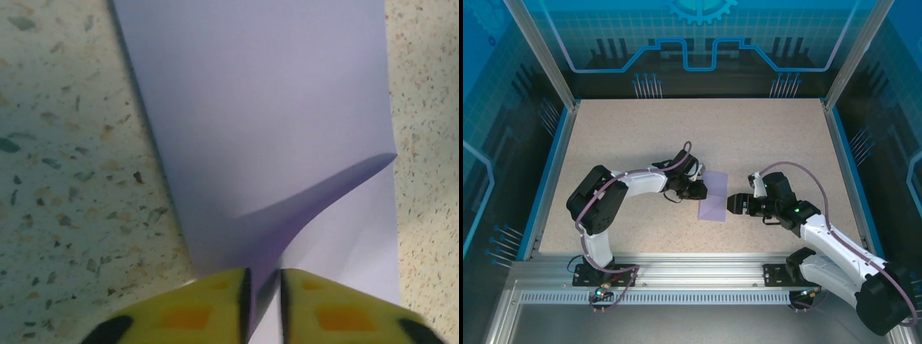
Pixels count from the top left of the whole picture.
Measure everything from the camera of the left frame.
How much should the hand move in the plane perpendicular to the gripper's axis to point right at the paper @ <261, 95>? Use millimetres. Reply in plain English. Adjust 2 mm to the left and 48 mm up.
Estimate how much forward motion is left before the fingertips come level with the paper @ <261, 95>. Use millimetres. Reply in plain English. Looks like 32 mm.
